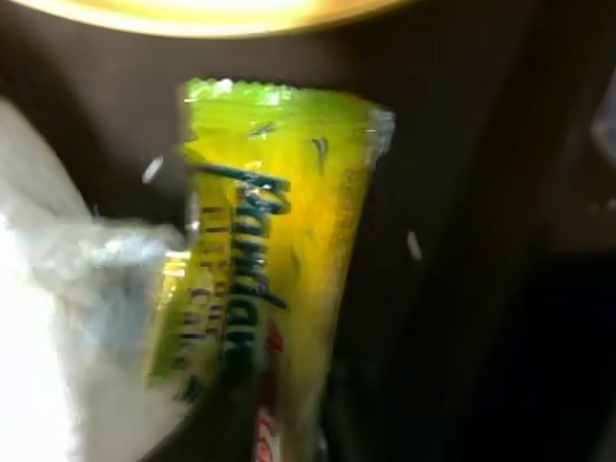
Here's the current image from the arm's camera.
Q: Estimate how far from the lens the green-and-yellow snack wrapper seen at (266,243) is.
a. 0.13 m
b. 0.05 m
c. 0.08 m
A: c
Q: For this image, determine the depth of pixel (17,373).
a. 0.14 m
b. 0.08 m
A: b
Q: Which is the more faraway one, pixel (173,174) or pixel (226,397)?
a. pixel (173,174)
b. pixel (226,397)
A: a
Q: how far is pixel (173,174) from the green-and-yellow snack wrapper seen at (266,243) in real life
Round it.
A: 0.03 m
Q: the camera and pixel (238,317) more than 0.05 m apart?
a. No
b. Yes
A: b
